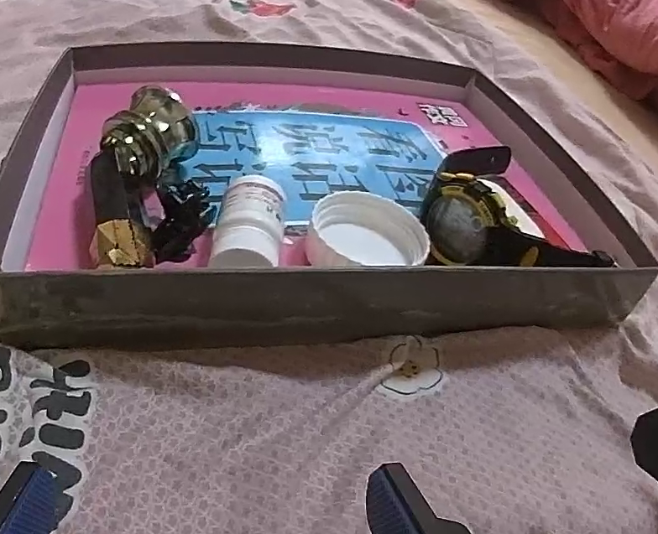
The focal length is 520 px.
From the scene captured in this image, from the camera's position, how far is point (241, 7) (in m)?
0.490

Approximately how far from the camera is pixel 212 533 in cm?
13.4

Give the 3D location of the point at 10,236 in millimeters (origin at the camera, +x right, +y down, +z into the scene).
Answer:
(-126, -15, 180)

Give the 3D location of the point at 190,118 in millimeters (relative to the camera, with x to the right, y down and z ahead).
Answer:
(-61, -70, 229)

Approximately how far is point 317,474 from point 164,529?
52mm

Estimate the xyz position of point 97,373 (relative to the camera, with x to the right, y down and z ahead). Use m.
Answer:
(-0.079, 0.036, 0.163)

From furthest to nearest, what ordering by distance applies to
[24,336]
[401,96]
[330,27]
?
[330,27] → [401,96] → [24,336]

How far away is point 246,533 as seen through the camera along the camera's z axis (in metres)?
0.137

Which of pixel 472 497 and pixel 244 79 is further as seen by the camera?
pixel 244 79

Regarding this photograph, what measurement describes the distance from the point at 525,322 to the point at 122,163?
0.640 feet

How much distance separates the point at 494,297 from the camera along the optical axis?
0.204 m

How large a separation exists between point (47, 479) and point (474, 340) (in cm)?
17.5

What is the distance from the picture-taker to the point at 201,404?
166mm

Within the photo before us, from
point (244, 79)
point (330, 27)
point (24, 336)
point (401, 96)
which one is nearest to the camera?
point (24, 336)

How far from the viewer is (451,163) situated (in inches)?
10.62

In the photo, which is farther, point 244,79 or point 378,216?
point 244,79

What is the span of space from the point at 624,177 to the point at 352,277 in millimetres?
338

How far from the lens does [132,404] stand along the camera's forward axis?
15.8 cm

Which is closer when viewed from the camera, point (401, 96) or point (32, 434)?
point (32, 434)

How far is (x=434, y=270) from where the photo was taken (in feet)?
0.601

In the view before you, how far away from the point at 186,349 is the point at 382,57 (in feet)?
0.914

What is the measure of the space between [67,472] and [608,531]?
196 millimetres

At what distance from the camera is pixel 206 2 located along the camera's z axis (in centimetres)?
48.2
